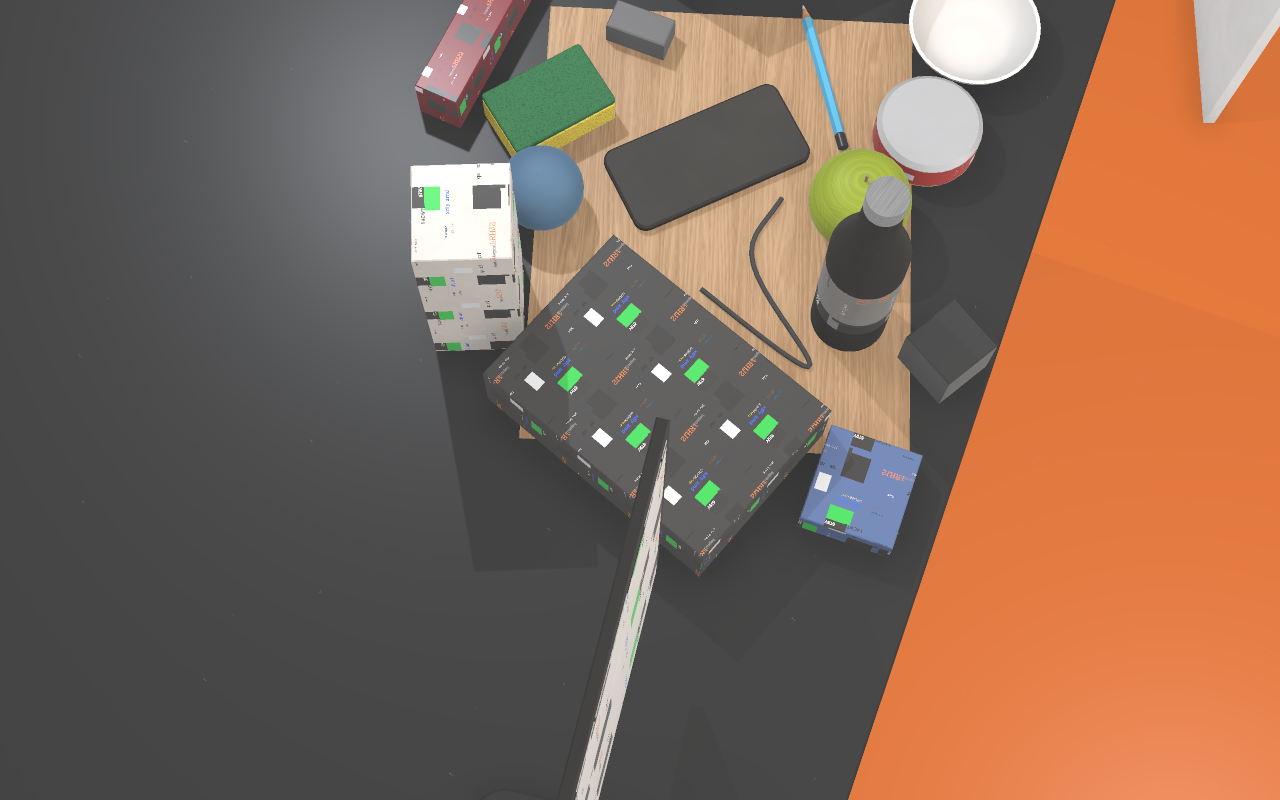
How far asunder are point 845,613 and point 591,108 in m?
0.45

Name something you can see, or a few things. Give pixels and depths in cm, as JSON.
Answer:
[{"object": "phone", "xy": [706, 157], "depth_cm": 151.3}, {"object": "bowl", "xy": [975, 37], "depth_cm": 155.3}]

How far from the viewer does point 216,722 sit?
4.526 ft

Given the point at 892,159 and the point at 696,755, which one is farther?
the point at 892,159

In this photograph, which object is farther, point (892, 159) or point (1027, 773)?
point (1027, 773)

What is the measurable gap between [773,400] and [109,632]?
523mm

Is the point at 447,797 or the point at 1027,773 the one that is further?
the point at 1027,773

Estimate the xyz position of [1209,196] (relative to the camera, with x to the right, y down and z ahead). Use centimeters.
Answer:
(73.4, -26.2, 242.0)

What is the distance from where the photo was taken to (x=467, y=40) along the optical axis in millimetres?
1501

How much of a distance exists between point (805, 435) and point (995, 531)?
958 mm

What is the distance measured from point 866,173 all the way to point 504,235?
0.31m

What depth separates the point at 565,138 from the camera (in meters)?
1.51

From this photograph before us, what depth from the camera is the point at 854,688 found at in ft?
4.57

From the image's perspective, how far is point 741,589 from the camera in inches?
55.66

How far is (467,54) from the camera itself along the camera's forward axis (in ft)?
4.91

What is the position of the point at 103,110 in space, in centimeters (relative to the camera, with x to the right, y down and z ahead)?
(-43.7, -23.6, 152.9)

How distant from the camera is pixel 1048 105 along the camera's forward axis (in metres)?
1.54

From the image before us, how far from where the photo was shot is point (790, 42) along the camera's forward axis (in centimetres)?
155.4
